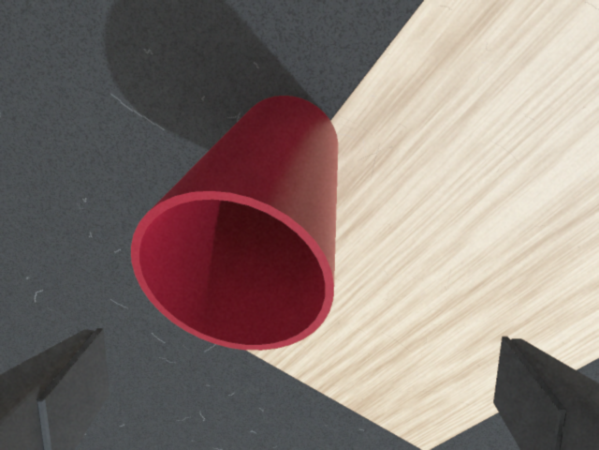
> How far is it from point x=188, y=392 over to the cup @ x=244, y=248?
~21.7 cm
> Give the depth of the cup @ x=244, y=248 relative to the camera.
~23.2 cm
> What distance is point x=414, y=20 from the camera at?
~21.4 cm
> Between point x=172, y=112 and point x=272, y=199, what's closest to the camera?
point x=272, y=199
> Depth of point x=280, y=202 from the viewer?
~16.1 cm
